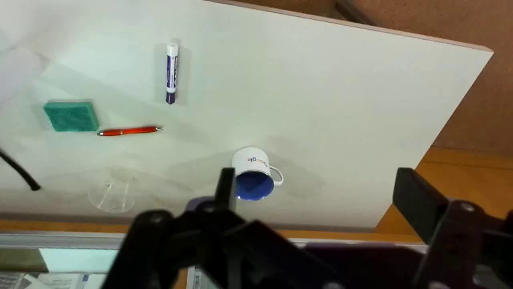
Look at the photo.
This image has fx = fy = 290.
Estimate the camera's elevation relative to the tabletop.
about 21 inches
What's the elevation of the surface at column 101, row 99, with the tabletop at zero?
about 0 inches
